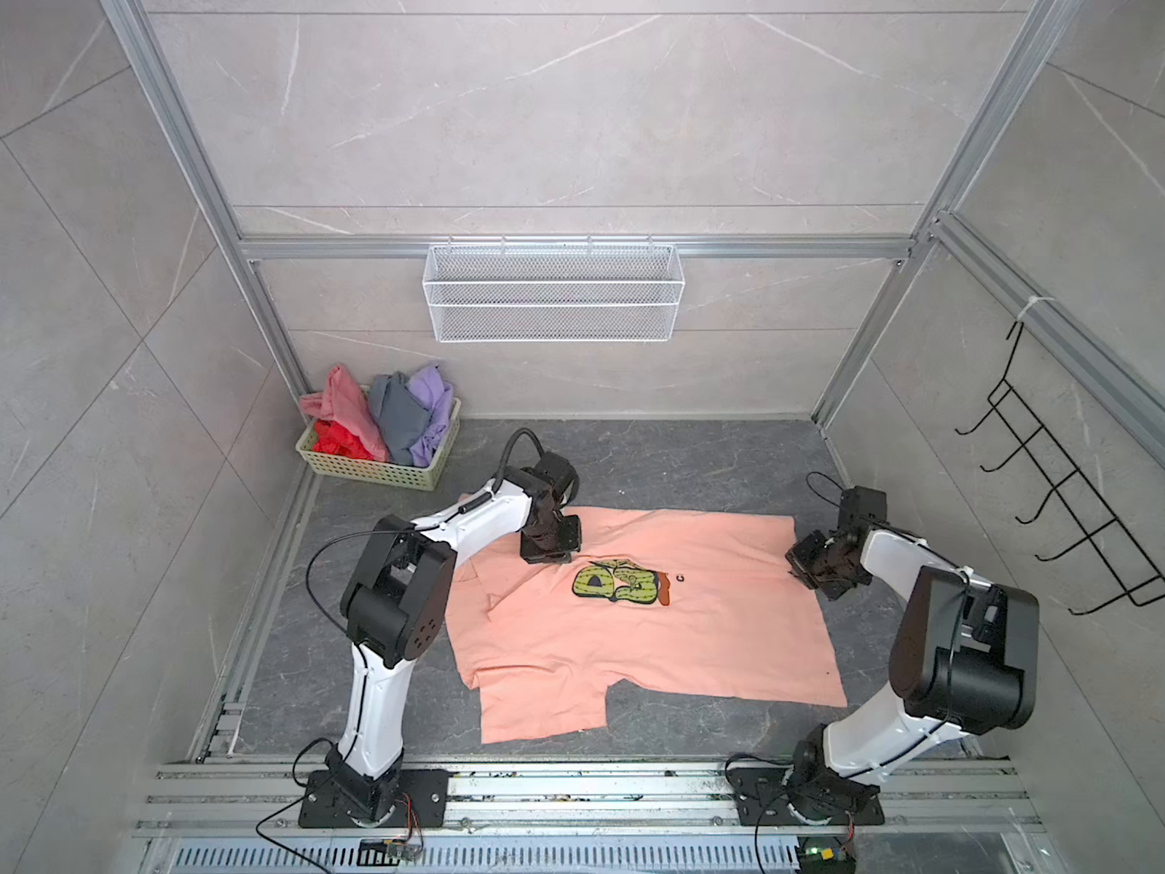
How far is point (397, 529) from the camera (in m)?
0.554
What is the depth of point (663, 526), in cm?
103.4
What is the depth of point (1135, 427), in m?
0.585
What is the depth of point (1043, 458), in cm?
73.0
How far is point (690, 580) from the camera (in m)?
0.983
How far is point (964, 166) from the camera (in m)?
0.829
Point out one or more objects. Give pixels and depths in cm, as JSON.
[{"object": "red t-shirt", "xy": [328, 438], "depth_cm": 101.1}, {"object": "purple t-shirt", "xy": [427, 387], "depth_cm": 108.1}, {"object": "green plastic laundry basket", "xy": [424, 477], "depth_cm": 105.2}, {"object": "pink t-shirt", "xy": [344, 403], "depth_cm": 107.3}, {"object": "black wire hook rack", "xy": [1080, 545], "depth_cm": 66.8}, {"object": "grey t-shirt", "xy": [400, 418], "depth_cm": 109.0}]
